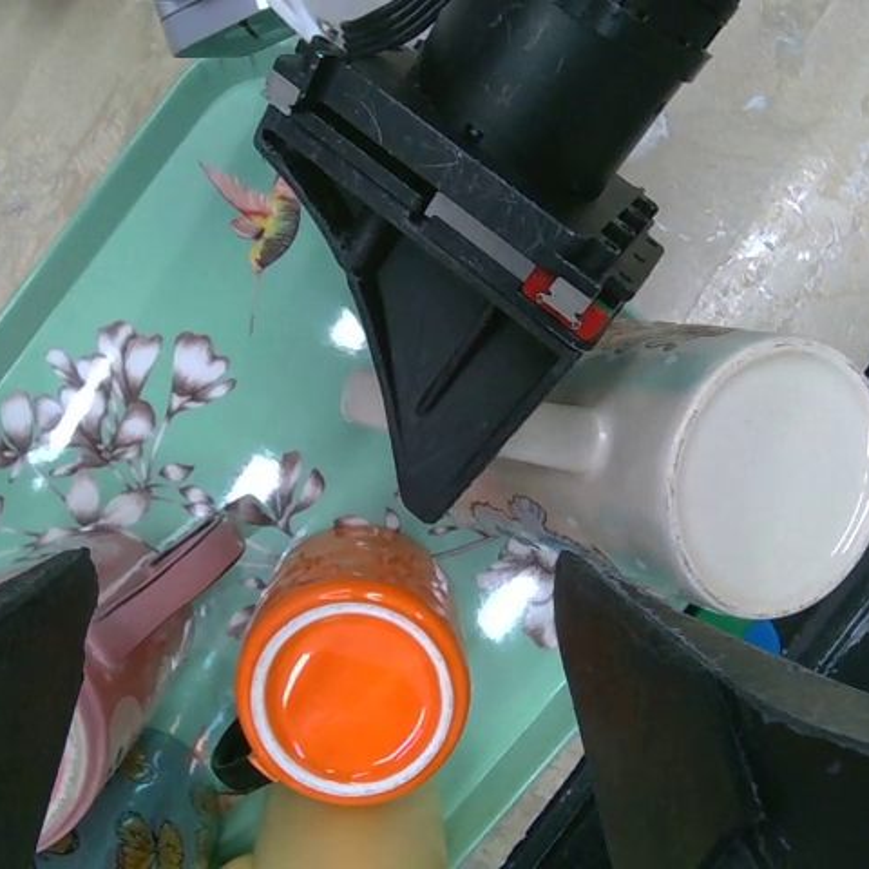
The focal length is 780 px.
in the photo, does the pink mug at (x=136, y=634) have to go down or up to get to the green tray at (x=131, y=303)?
up
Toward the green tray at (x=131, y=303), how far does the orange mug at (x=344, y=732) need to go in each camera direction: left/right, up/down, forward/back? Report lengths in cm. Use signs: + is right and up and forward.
[-9.6, 16.1, 7.5]
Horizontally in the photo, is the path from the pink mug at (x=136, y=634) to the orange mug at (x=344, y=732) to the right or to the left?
right
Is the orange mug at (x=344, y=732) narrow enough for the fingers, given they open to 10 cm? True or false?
true
